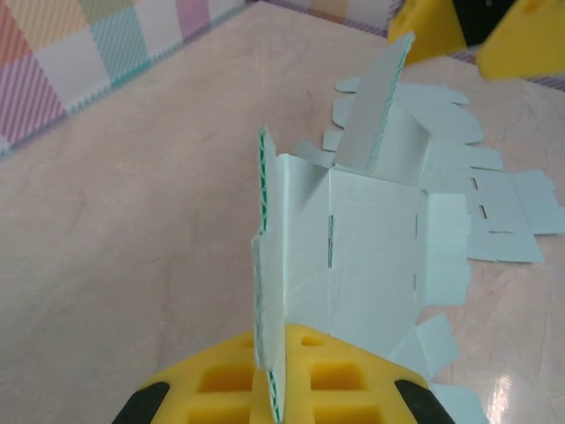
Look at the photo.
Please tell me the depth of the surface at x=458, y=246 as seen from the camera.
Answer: 10.7in.
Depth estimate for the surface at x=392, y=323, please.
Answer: 7.9in.
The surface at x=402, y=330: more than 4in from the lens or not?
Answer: Yes.
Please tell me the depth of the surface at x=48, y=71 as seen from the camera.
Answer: 18.2in.
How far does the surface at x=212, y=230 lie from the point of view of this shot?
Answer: 14.8in.
